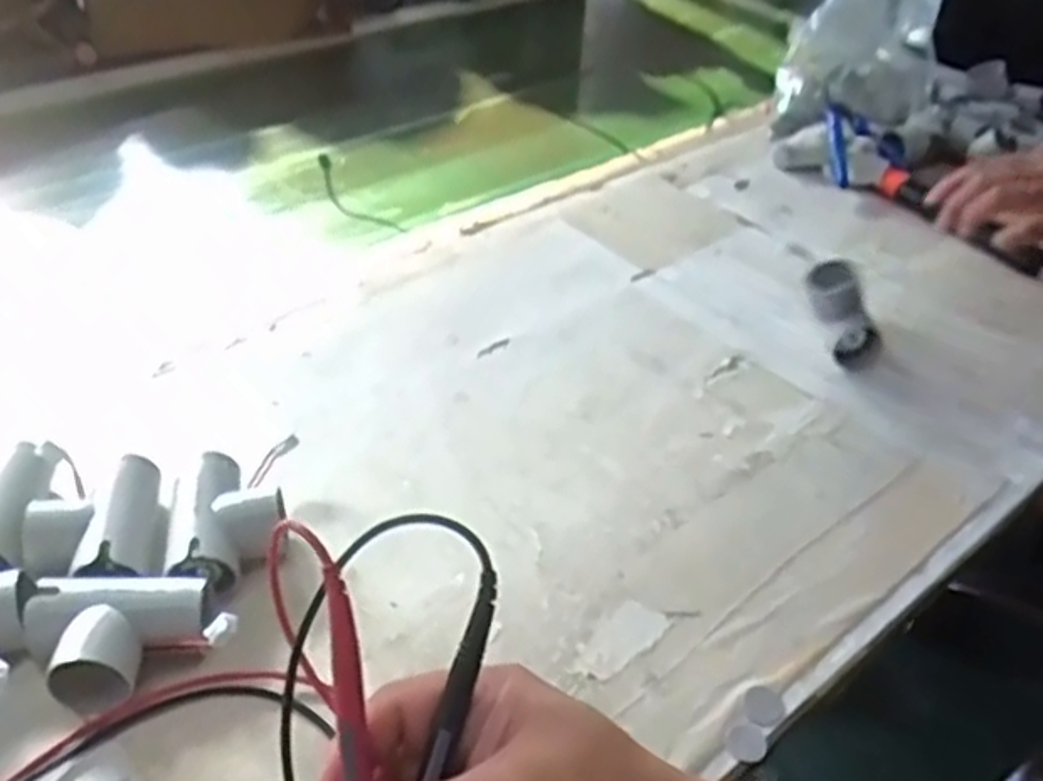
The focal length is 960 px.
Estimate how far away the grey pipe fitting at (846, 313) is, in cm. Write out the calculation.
Opposite edges: (824, 260), (861, 364)
Actual span ≈ 7.1 cm
Span in pixels = √((861 − 824)² + (364 − 260)²) = 110 px
Distance from the camera = focal length × actual span ÷ span in pixels = 960 × 7.1 ÷ 110 = 62.0 cm
